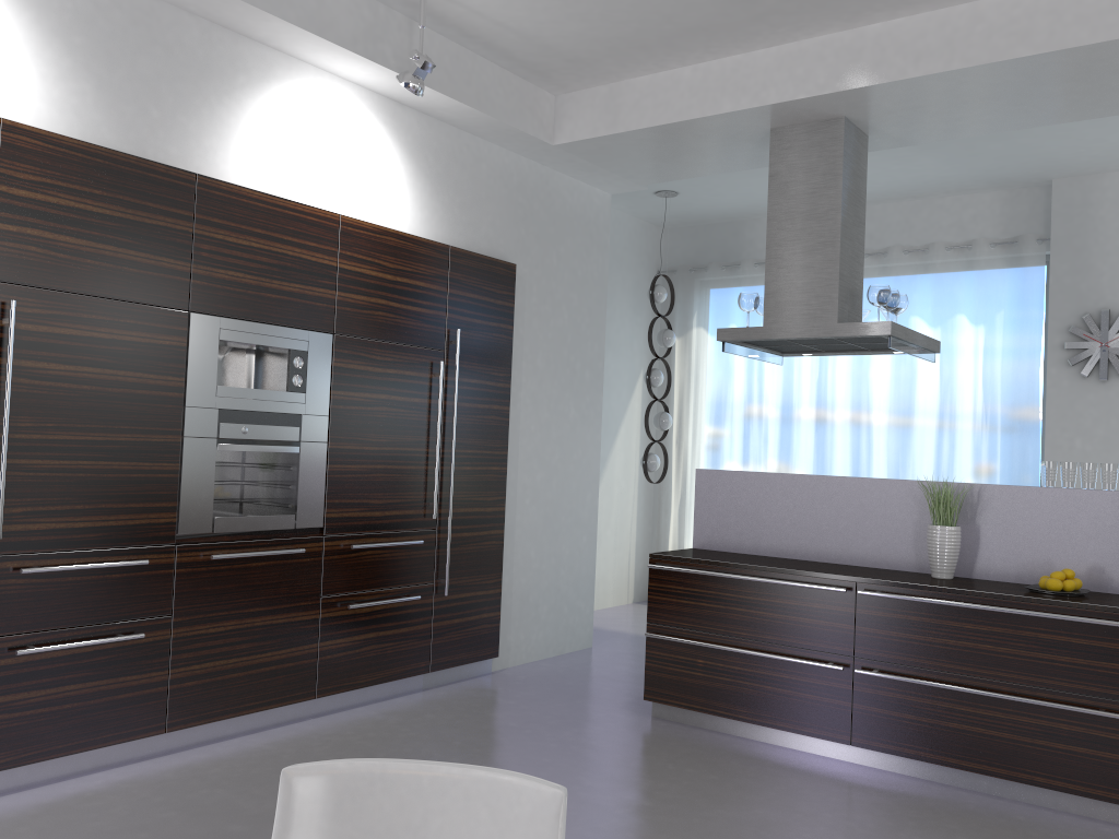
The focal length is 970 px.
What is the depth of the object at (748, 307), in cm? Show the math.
Endpoints: (749, 292), (749, 326)
Actual span ≈ 19.7 cm
Apparent span = 326 - 292 = 34 px
Distance from the camera = focal length × actual span / apparent span = 970 × 19.7 / 34 = 562.0 cm
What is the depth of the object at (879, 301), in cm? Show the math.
Endpoints: (878, 285), (876, 320)
Actual span ≈ 18.9 cm
Apparent span = √((878 - 876)² + (320 - 285)²) = 35 px
Distance from the camera = focal length × actual span / apparent span = 970 × 18.9 / 35 = 523.8 cm
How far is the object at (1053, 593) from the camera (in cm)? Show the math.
Endpoints: (1027, 589), (1086, 594)
Actual span ≈ 25.5 cm
Apparent span = √((1086 - 1027)² + (594 - 589)²) = 59 px
Distance from the camera = focal length × actual span / apparent span = 970 × 25.5 / 59 = 419.2 cm
